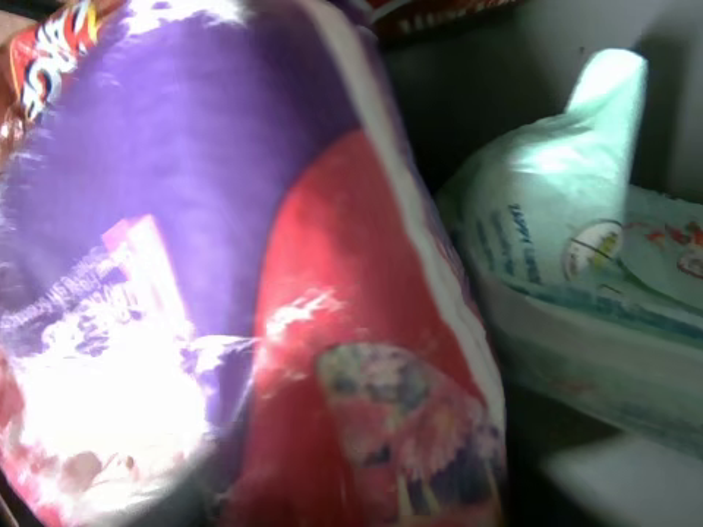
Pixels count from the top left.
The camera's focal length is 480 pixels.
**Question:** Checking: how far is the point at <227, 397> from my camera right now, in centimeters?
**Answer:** Roughly 6.6 cm from the viewpoint.

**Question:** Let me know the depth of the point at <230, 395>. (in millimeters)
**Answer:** Somewhere near 66 mm.

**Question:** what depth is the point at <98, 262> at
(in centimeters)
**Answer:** Its depth is about 7.4 cm.

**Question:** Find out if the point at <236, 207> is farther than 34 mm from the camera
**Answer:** Yes

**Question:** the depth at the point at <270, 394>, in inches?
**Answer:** It's roughly 2.5 in from the lens.

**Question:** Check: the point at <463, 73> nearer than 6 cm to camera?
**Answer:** No

